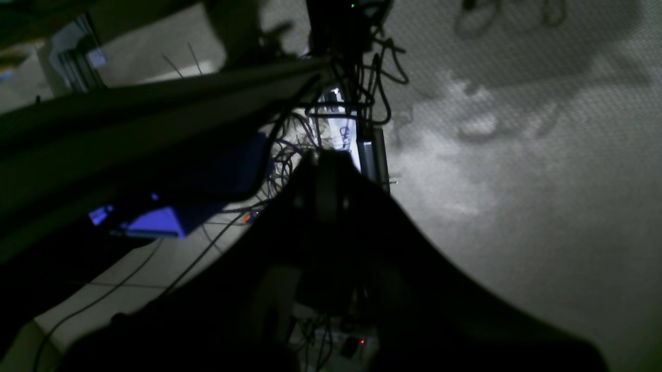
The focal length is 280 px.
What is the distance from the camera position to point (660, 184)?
50.1 centimetres

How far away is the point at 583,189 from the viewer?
544 mm
